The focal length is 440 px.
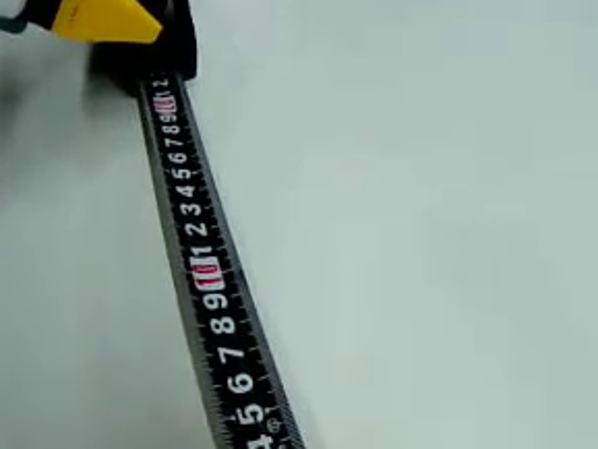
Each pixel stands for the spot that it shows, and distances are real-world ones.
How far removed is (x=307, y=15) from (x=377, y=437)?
24.6cm

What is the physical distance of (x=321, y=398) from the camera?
0.432 ft

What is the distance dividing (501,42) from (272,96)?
0.163 metres

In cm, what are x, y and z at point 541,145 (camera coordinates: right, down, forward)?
(12.1, -4.7, 19.9)

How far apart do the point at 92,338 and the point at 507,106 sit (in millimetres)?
227

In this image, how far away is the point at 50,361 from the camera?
14.0 centimetres

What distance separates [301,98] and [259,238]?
8.4cm

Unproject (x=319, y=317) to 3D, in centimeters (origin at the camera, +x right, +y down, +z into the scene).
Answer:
(0.7, 3.2, 14.8)

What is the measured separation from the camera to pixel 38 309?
0.152 m

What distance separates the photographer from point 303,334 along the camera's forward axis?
144 mm

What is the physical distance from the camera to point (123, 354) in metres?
0.141

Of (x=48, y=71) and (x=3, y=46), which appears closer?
(x=48, y=71)

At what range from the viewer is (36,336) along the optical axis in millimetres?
145

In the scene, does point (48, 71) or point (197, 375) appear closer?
point (197, 375)

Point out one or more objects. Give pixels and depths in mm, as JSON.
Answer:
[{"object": "blade", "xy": [216, 301], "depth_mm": 135}]

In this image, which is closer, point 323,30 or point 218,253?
point 218,253

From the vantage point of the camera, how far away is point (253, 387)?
0.118 m

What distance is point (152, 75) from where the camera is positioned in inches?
8.20
